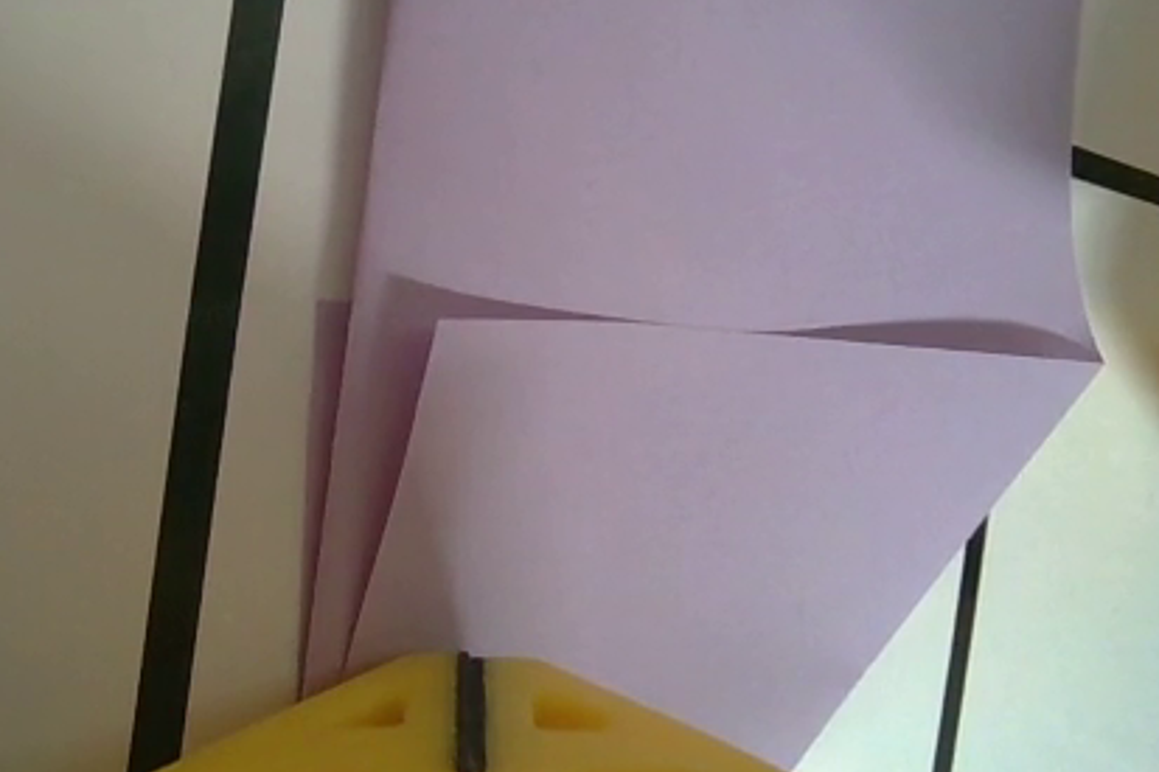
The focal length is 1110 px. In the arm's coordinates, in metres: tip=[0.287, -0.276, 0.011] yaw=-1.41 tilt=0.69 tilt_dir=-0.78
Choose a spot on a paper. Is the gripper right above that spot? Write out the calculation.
Paper: pixel (731, 49)
Where the gripper would land: (449, 700)
Error right in the picture: about 0.032 m
Error up in the picture: about 0.059 m
Picture right, in the arm's axes = (cos(yaw), sin(yaw)) = (cos(-1.41), sin(-1.41)) = (0.160, -0.987)
Picture up, in the arm's axes = (-sin(yaw), cos(yaw)) = (0.987, 0.160)
Move = error right * picture right + error up * picture up = 0.032 * (0.160, -0.987) + 0.059 * (0.987, 0.160) = (0.063, -0.022) m
Goal = tip + move = (0.287, -0.276) + (0.063, -0.022) = (0.350, -0.298) m
Distance to move = sqrt(0.063^2 + (-0.022)^2) = 0.067 m
Lined up (within 0.02 m)? 0.067 >= 0.02, so no
